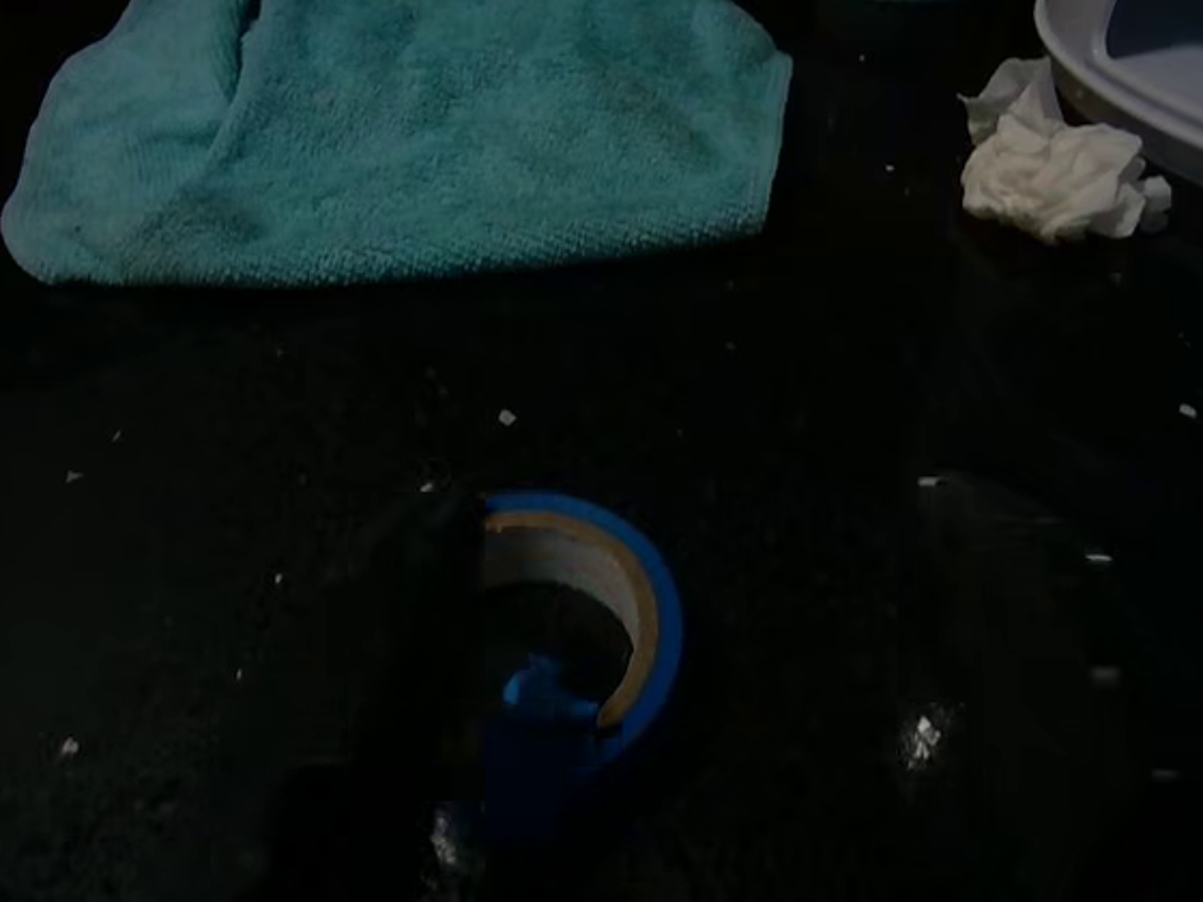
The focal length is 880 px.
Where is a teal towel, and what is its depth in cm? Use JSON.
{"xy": [411, 112], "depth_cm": 26.0}
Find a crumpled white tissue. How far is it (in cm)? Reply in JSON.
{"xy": [1053, 175], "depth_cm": 23.3}
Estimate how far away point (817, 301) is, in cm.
21.9
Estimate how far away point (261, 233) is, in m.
0.229
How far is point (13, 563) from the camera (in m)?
0.170
